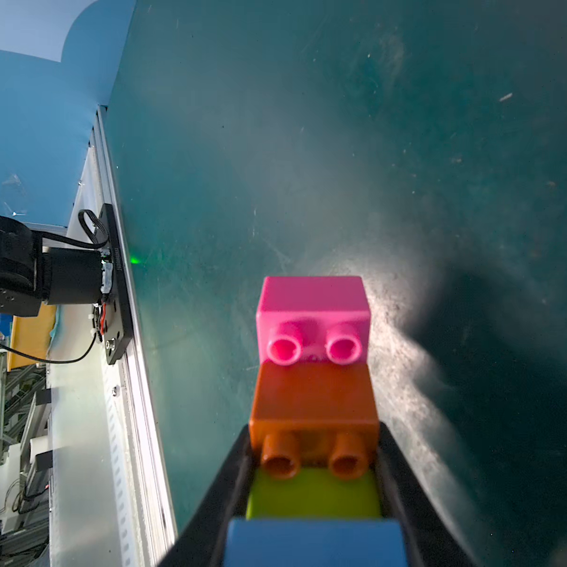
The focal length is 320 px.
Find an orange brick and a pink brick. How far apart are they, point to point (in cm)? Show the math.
Orange brick: at (315, 422), depth ≈ 7.5 cm
Pink brick: at (312, 312), depth ≈ 8.5 cm
Offset in the image plane ≈ 2.3 cm
Depth offset = 8.5 − 7.5 = 1.0 cm
Distance = √(offset in the image plane² + depth offset²) = √(2.3² + 1.0²) = 2.5 cm
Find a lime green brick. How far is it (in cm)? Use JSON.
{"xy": [296, 502], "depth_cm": 7.3}
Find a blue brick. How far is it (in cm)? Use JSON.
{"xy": [262, 542], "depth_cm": 5.5}
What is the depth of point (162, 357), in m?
0.280
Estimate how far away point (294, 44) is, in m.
0.180
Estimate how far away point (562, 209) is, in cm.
9.2
